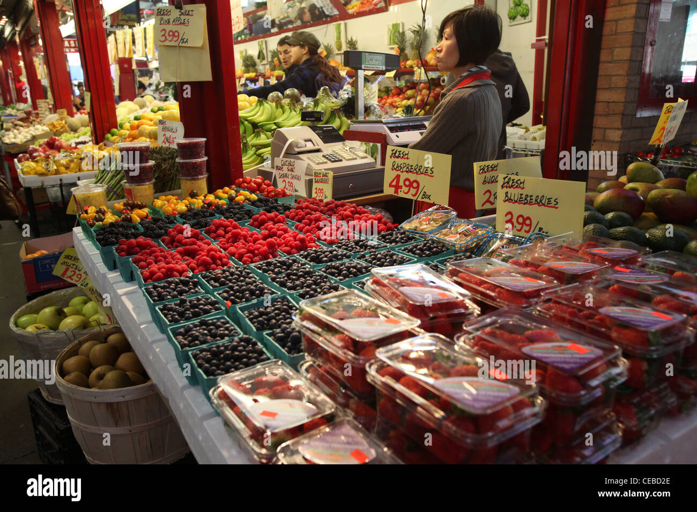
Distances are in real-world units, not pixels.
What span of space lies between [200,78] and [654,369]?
10.1ft

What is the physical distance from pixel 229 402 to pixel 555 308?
83 centimetres

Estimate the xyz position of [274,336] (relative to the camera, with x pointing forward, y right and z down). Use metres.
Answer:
(1.39, -0.21, 0.23)

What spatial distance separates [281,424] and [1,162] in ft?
34.7

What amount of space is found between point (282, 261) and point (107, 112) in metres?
4.59

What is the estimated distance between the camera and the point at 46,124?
932 cm

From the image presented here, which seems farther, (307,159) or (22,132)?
(22,132)

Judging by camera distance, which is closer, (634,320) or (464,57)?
(634,320)

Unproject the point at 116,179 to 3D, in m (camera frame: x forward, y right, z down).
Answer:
(3.73, -1.80, -0.59)

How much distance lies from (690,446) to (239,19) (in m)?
4.49

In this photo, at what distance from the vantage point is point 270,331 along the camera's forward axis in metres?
1.43

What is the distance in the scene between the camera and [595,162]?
3.64 metres

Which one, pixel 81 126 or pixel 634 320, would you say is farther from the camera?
pixel 81 126

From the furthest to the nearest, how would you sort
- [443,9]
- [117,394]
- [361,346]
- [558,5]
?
[443,9] > [558,5] > [117,394] > [361,346]

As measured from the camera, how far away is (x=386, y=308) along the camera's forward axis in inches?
49.3

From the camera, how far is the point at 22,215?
766 cm

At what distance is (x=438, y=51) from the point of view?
2.76 meters

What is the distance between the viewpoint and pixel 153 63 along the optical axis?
443 inches

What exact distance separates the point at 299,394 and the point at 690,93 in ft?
14.6

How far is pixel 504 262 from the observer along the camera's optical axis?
1.54m

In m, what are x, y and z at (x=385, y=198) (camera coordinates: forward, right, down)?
(3.71, 0.29, -0.45)

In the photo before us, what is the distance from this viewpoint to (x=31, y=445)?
272 centimetres

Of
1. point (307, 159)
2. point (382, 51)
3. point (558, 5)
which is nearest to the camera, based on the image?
point (558, 5)
